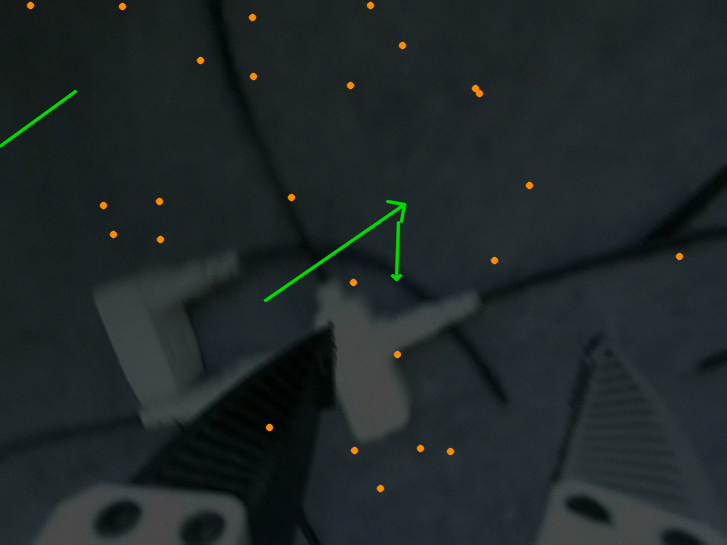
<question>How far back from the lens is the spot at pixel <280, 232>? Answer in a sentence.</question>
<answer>It's 202 mm away.</answer>
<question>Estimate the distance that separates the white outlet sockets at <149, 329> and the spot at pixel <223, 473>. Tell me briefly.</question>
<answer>approx 129 mm</answer>
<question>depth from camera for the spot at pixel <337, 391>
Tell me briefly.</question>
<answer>Somewhere near 180 mm.</answer>
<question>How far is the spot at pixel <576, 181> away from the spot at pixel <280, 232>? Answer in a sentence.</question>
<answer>It comes to 110 mm.</answer>
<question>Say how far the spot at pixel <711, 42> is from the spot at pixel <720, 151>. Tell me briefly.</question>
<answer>34 mm</answer>
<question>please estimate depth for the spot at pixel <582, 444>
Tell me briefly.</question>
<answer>88 mm from the camera.</answer>
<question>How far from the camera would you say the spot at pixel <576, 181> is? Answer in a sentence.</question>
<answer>Its depth is about 176 mm.</answer>
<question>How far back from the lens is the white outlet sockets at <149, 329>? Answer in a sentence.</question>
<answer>The white outlet sockets at <149, 329> sit about 198 mm away.</answer>
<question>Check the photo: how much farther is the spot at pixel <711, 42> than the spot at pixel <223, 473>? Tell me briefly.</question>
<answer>Roughly 75 mm farther from the camera.</answer>
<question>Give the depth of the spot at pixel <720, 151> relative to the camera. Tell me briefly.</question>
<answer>Roughly 165 mm from the viewpoint.</answer>
